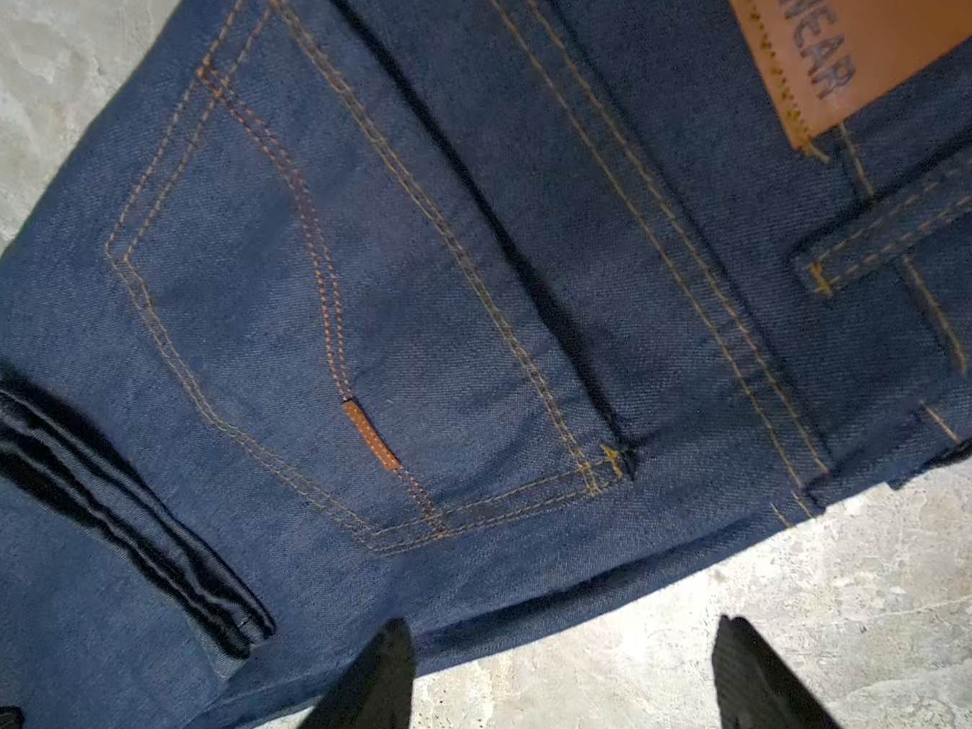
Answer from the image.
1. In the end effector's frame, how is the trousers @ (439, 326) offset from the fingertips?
3.6 centimetres to the left, 3.0 centimetres up and 8.3 centimetres forward
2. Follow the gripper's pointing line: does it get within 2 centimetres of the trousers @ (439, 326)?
no
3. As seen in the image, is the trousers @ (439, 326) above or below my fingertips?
above
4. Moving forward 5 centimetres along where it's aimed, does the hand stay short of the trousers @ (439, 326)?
yes
